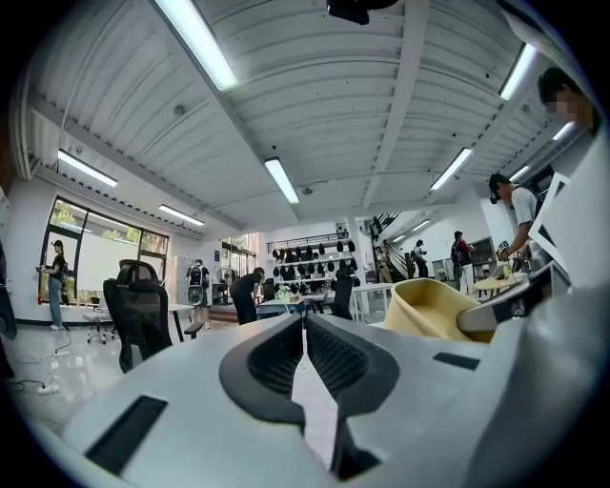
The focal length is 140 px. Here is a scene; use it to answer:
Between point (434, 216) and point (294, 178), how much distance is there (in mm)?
5095

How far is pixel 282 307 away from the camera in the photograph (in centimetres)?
225.4

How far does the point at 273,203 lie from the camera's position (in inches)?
137.72

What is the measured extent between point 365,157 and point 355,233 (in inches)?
80.89

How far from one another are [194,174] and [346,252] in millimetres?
3576

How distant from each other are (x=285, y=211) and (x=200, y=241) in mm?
3254

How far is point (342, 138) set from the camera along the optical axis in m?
1.841

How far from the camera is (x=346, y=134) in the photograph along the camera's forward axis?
1769 mm

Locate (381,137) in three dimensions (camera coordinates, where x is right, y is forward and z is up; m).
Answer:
(1.183, 1.778, 1.652)

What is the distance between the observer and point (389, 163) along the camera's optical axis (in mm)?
2347

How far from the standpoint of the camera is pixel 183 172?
76.82 inches

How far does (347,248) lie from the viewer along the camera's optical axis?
3.418 metres

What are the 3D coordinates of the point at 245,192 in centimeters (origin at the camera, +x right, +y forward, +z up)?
(-129.6, 289.1, 113.0)

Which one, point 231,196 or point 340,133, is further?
point 231,196

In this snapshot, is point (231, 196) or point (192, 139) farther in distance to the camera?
point (231, 196)

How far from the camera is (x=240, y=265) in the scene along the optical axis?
4561mm

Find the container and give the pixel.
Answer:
[430, 308]

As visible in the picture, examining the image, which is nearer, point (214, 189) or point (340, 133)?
point (340, 133)
